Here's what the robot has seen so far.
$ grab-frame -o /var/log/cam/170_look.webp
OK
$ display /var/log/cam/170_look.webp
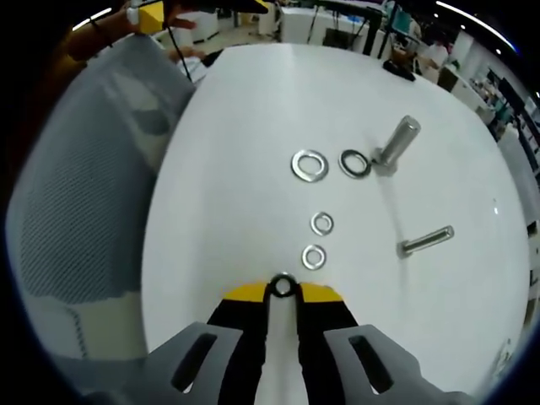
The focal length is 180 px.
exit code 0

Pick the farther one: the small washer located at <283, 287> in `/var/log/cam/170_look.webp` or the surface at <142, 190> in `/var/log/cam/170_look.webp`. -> surface at <142, 190> in `/var/log/cam/170_look.webp`
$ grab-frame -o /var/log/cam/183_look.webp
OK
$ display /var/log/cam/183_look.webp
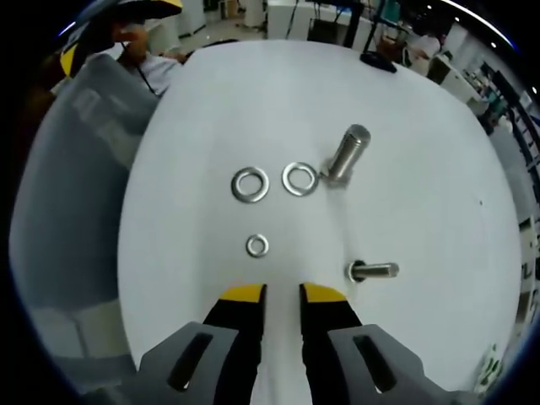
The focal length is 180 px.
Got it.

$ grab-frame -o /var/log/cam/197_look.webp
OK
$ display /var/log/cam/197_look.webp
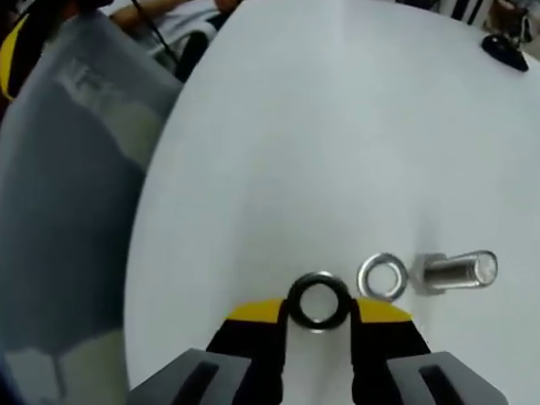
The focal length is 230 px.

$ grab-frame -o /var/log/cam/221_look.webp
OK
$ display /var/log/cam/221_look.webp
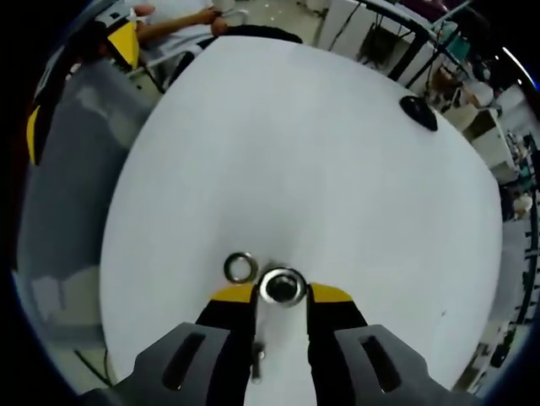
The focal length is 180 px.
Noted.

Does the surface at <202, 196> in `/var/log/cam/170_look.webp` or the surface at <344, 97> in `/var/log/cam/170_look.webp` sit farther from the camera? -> surface at <344, 97> in `/var/log/cam/170_look.webp`
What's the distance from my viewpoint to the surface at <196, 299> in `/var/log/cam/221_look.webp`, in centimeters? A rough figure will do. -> 16
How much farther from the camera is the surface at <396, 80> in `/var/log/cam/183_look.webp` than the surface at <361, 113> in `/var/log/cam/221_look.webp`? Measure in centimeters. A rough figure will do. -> 5
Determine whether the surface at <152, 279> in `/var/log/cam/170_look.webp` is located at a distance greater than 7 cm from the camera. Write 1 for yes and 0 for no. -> 1
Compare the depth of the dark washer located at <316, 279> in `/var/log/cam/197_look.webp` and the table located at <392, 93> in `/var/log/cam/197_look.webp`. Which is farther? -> table
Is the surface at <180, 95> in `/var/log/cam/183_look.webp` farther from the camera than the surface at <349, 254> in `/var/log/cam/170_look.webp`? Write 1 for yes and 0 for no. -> 1
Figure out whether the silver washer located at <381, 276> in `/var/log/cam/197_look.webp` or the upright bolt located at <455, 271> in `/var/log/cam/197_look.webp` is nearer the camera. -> upright bolt
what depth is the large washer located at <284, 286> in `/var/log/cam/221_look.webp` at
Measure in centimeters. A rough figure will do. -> 12
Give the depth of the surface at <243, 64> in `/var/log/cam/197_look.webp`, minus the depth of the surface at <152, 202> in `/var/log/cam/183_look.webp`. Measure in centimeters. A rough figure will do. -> 8
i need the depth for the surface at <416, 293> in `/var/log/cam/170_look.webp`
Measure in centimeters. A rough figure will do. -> 11
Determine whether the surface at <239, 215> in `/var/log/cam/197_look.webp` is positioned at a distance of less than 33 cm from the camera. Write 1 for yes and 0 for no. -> 1
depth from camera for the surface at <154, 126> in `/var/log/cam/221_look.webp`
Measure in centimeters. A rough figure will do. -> 20
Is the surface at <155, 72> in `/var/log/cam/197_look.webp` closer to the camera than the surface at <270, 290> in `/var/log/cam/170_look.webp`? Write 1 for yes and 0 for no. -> 0
